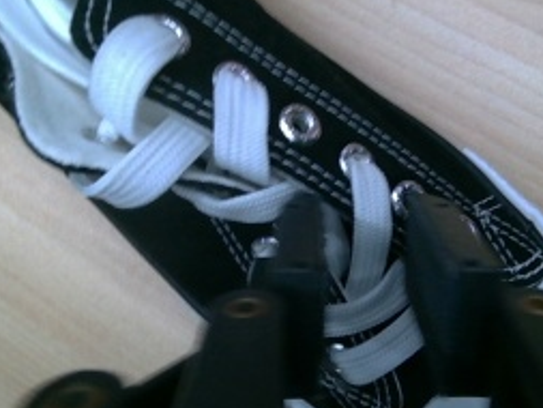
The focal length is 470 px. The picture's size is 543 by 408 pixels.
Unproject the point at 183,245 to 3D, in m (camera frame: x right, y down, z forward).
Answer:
(-0.024, 0.012, 0.136)

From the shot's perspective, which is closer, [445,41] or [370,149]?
[370,149]

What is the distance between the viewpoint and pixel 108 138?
0.422 feet

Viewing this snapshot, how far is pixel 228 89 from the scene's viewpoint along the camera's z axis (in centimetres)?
11.4

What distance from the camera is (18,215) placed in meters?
0.175

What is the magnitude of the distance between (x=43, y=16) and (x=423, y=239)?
123mm

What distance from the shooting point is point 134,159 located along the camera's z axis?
0.384ft

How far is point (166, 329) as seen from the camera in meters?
0.168

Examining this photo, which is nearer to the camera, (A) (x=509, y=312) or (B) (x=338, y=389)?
(A) (x=509, y=312)

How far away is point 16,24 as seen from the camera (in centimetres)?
13.6

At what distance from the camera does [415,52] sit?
0.514 ft

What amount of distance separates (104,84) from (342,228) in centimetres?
6.8

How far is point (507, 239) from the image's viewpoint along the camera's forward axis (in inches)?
5.11

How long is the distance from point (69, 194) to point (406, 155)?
4.65 inches

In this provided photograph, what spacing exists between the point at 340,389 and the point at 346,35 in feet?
0.378

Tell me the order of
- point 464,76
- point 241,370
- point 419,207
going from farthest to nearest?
point 464,76, point 419,207, point 241,370

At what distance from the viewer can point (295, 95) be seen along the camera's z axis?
0.396 ft

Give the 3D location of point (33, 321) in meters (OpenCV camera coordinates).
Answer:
(-0.083, 0.041, 0.174)

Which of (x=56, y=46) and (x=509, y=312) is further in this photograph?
(x=56, y=46)

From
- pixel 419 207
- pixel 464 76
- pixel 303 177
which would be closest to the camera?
pixel 419 207

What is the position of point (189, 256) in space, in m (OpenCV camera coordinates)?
(-0.023, 0.015, 0.137)

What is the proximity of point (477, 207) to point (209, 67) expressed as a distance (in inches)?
3.27
